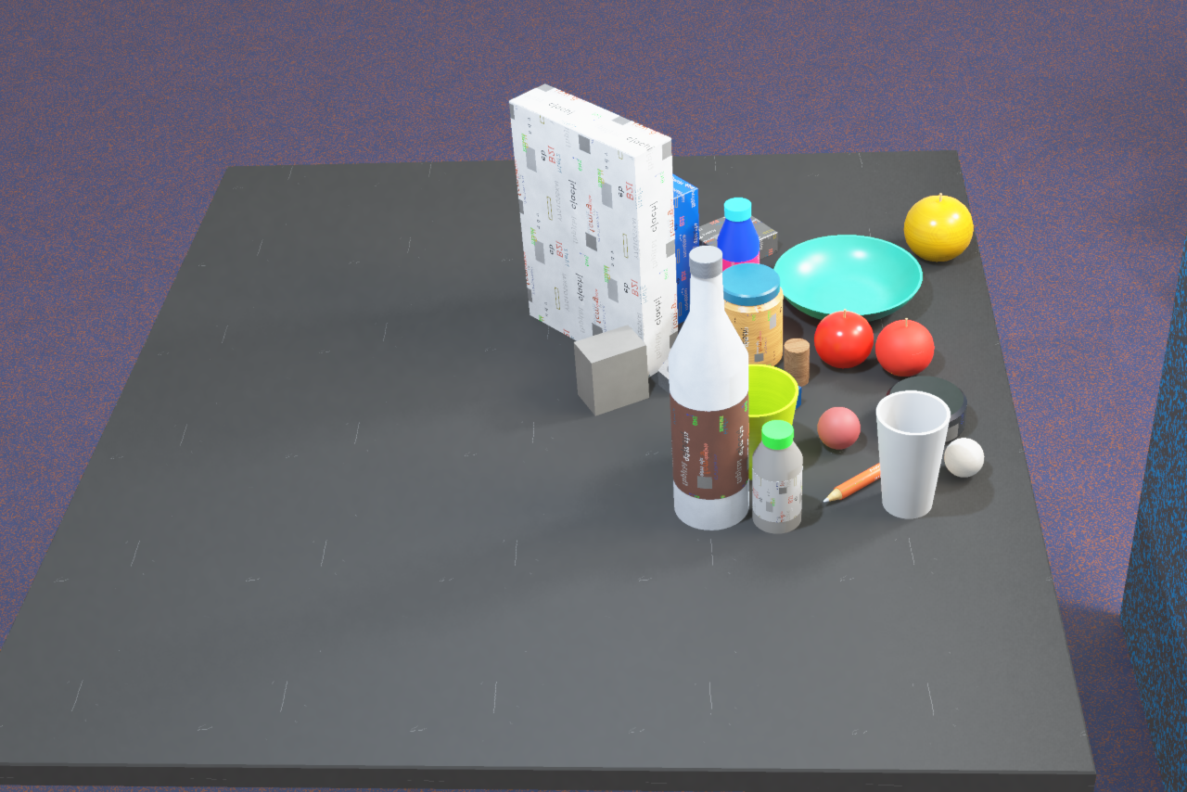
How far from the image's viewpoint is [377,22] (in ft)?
15.901

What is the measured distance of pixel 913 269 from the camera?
200.6 centimetres

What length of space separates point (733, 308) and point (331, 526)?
49.4 cm

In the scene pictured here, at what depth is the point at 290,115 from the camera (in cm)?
441.8

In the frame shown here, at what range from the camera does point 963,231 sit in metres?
2.031

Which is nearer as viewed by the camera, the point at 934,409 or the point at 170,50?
the point at 934,409

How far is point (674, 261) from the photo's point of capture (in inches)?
73.47

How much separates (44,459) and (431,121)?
1.471 metres

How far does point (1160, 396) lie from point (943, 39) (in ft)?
7.377

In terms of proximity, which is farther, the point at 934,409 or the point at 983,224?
the point at 983,224

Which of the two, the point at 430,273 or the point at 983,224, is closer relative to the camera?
the point at 430,273

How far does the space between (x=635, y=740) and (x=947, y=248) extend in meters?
0.817

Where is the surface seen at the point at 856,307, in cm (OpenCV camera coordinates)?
(30.8, -10.4, 200.0)

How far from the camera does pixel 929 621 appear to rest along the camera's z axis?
1.587 meters

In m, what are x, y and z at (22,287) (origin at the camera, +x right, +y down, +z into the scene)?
(-1.277, -0.244, 3.822)

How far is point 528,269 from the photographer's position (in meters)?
1.991

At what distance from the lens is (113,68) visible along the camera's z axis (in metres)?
4.709

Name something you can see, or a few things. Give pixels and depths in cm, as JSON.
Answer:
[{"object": "bowl", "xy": [848, 276], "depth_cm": 205.3}, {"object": "block", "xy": [611, 370], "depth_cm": 184.5}]
